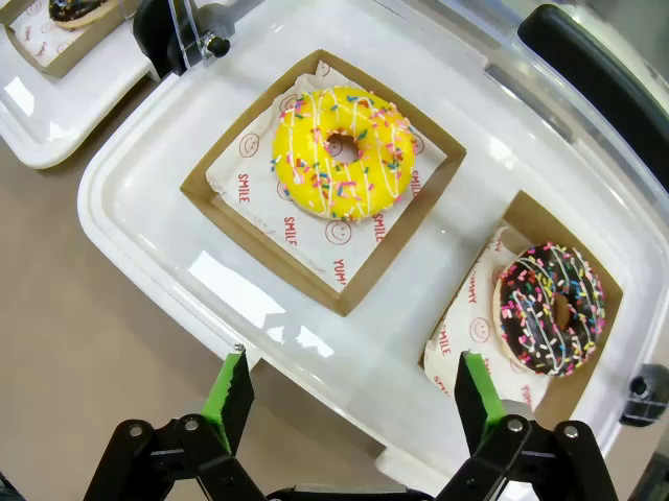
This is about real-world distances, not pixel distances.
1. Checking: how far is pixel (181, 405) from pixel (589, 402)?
That's roughly 12.4 inches.
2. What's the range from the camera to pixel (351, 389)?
Estimated at 9.4 inches.
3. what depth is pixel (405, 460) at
I'd say 8.6 inches.
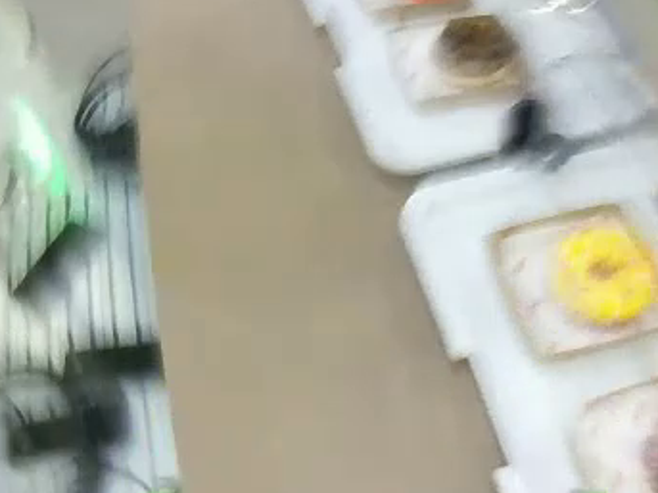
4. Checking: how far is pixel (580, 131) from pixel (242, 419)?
That's roughly 17.1 inches.
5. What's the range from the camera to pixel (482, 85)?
Estimated at 28.8 inches.
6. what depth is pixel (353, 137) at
I'd say 28.8 inches.
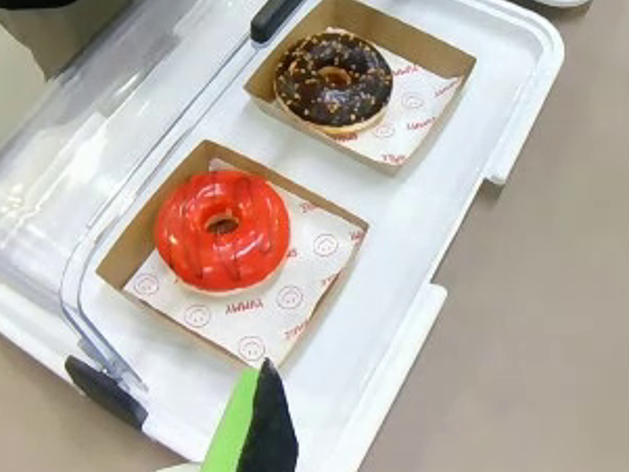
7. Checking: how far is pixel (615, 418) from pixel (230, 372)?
That's roughly 10.3 inches.
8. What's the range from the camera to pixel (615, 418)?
Estimated at 19.1 inches.
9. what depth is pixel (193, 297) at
I'd say 20.3 inches.
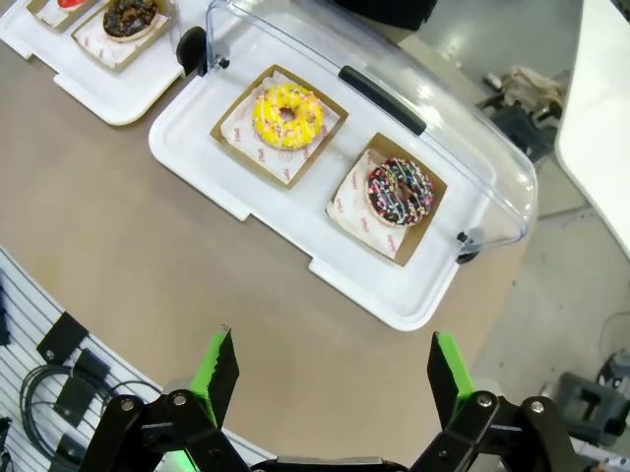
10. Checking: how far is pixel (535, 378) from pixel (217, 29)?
That's roughly 74.5 inches.
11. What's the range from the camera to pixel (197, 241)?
Estimated at 17.6 inches.
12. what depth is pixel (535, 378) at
I'd say 58.0 inches.
